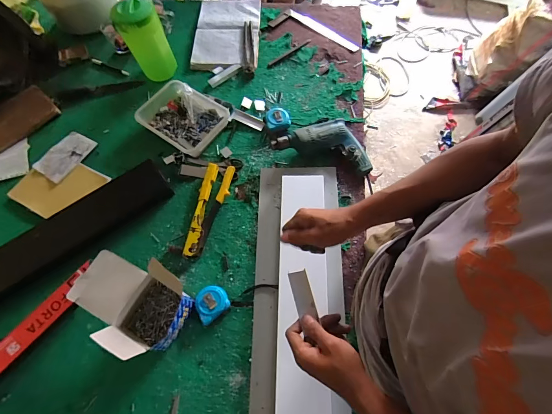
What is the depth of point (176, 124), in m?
0.831
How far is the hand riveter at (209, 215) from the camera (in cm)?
76.5
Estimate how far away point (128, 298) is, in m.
0.582
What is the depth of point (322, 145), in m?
0.785
